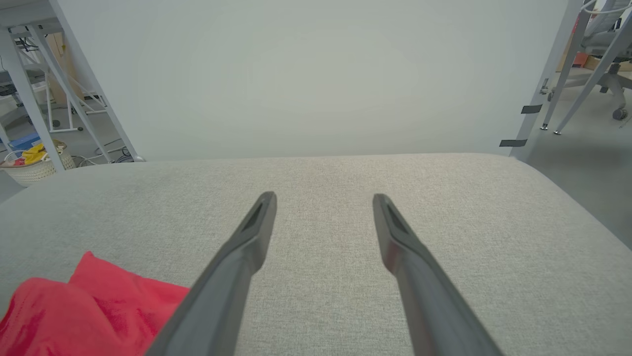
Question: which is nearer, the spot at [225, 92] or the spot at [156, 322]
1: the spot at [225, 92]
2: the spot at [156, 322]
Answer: 2: the spot at [156, 322]

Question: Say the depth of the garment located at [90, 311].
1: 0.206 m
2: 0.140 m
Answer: 1: 0.206 m

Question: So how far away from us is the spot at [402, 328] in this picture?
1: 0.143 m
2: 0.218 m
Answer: 2: 0.218 m

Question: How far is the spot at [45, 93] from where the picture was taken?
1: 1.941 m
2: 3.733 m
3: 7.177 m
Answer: 1: 1.941 m

